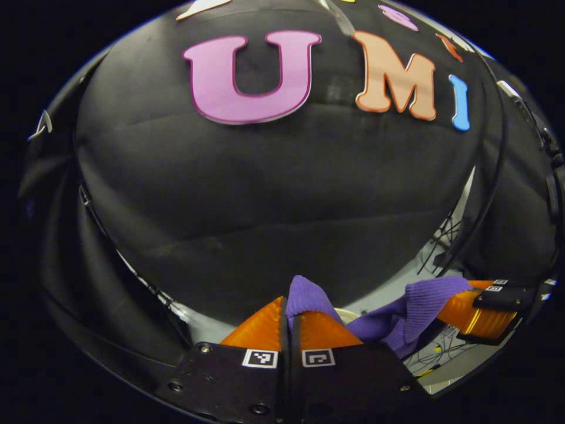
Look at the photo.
the camera and the spot at pixel x=378, y=175 less than 80 cm apart? (Y/N)
Y

Along the viewing direction, how far away is the spot at pixel x=401, y=247?
About 62.4 cm

the spot at pixel x=237, y=161 or the spot at pixel x=241, y=275 nearer to camera
The spot at pixel x=237, y=161

How far is the spot at pixel x=298, y=95 from me, looking through this camera?
About 31.0 cm

Give me the depth of the spot at pixel x=442, y=208.
About 55.9 cm

Camera distance of the spot at pixel x=365, y=198?
About 46.2 cm

